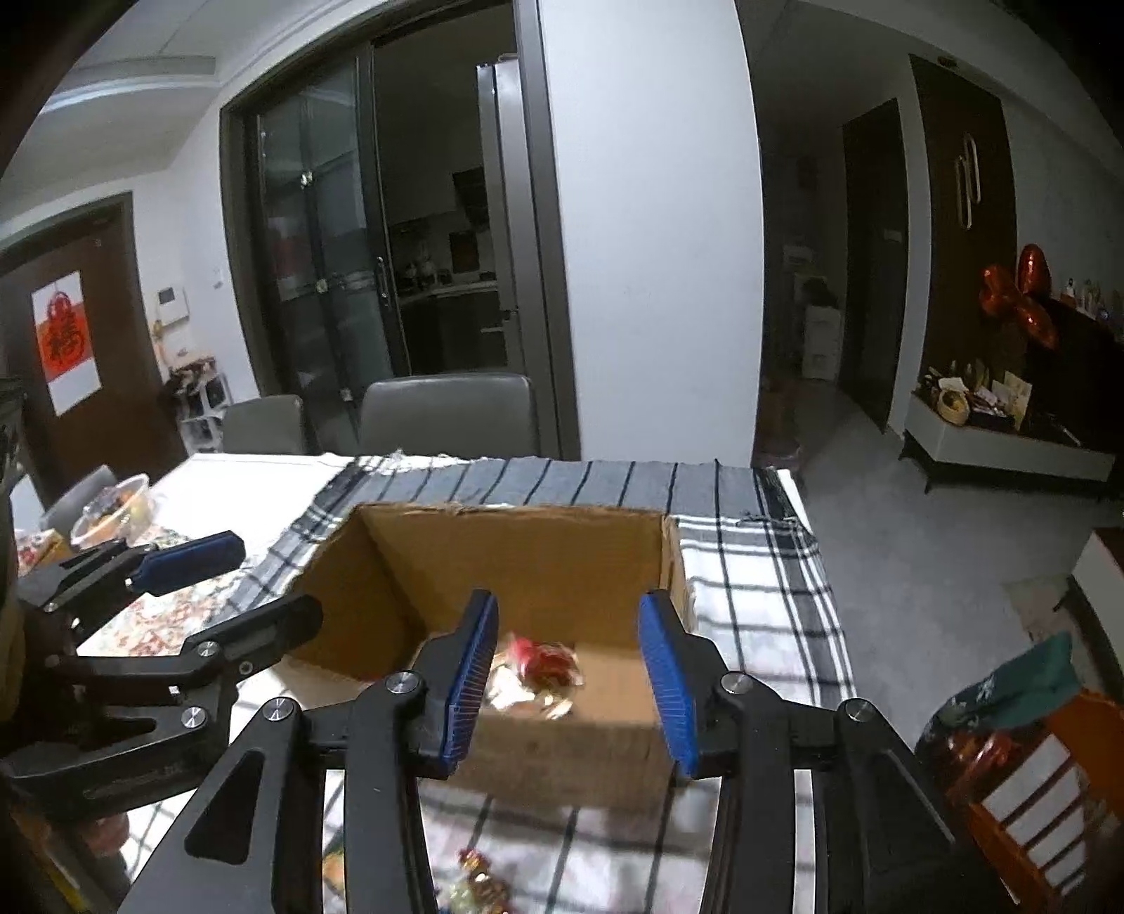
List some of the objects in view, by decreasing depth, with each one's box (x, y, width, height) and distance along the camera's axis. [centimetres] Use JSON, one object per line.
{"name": "brown door", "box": [840, 100, 68, 328], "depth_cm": 178.8}
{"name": "glass sliding door", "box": [256, 58, 153, 396], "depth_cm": 157.7}
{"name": "gray chair", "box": [222, 394, 86, 61], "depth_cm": 81.9}
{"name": "gray chair", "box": [359, 372, 181, 86], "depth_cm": 71.8}
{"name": "cardboard box", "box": [278, 504, 413, 307], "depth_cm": 33.8}
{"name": "wrapped candy", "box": [485, 634, 99, 85], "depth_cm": 30.0}

